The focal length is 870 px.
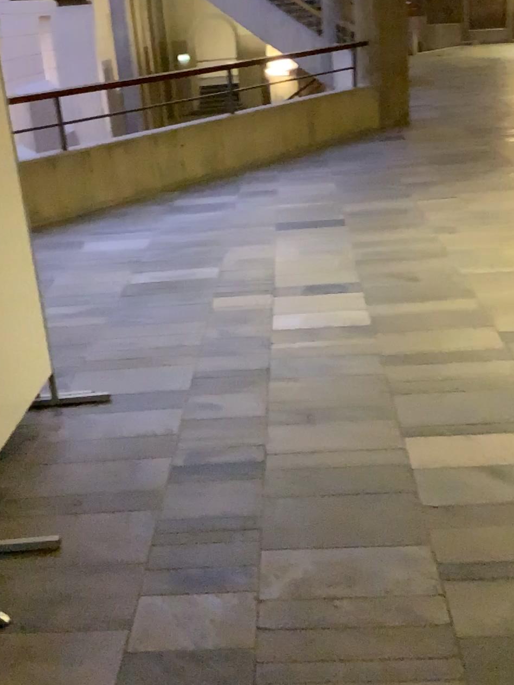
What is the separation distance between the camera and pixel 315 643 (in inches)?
80.2

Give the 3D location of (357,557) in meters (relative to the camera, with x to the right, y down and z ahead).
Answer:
(0.26, 0.56, 2.32)

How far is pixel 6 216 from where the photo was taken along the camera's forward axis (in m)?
2.99

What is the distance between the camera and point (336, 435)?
9.63 ft

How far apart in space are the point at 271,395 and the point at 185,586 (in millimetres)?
1117

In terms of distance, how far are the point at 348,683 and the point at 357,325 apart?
2.09 m

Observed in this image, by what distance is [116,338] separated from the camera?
3.95m

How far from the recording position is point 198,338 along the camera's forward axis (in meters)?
3.86

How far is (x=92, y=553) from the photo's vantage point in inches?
94.9

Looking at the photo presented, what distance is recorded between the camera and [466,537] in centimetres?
236

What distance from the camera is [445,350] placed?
3519mm

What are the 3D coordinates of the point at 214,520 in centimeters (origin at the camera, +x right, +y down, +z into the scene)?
(-12, 51, 252)

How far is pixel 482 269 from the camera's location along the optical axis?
14.4ft

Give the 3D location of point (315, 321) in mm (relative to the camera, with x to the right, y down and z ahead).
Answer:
(266, -94, 3921)
